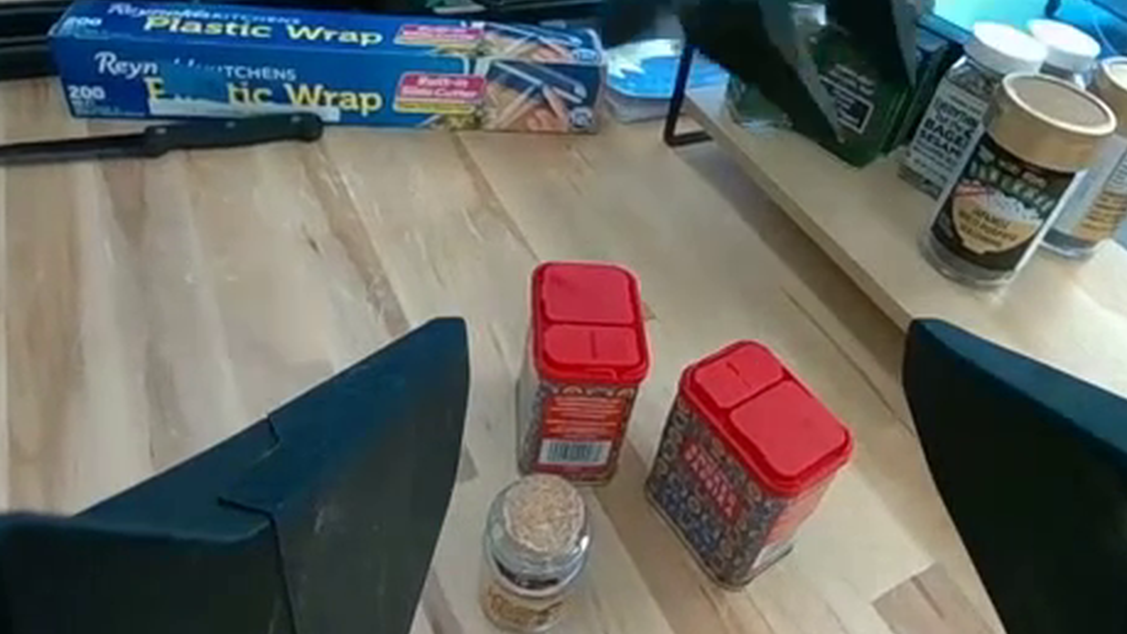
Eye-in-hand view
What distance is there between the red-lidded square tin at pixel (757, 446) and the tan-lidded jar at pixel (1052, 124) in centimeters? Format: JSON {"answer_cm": 22.6}
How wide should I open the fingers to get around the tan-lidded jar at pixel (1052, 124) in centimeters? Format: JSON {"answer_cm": 5.4}
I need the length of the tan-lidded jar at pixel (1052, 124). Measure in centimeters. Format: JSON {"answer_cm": 11.9}
